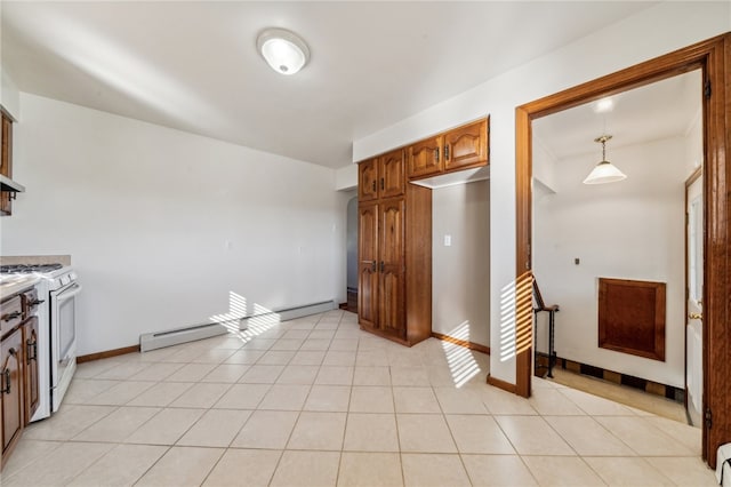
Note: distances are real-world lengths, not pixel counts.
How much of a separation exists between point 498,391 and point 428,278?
4.79ft

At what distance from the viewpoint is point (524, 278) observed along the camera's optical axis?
2.00 meters

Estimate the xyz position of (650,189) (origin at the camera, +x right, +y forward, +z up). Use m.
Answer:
(3.57, 3.25, 0.68)

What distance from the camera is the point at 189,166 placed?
3.22 m

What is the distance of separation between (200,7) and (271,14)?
1.29 feet

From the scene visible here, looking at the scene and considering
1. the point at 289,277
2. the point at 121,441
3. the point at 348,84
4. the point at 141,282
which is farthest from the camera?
the point at 289,277

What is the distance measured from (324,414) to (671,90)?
3.82 m

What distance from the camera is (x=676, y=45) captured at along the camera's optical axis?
1425mm

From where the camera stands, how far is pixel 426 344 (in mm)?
3072

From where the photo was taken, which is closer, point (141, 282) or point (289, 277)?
point (141, 282)

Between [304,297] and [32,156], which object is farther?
[304,297]

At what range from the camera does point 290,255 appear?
4.19 meters

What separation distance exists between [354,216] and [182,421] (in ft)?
14.5

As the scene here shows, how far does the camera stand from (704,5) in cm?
135

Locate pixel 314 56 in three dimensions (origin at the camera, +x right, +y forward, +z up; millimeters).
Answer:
(-368, 1878, 1353)

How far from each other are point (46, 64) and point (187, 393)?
2753 millimetres

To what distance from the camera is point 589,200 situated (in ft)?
12.1

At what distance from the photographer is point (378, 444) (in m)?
1.52

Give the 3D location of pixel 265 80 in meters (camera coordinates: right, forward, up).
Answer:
(-0.83, 2.15, 1.35)

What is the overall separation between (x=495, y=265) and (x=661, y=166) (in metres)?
2.99

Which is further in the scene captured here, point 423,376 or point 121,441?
point 423,376

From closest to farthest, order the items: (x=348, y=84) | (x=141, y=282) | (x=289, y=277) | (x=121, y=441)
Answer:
(x=121, y=441), (x=348, y=84), (x=141, y=282), (x=289, y=277)

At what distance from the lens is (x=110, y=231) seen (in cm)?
272
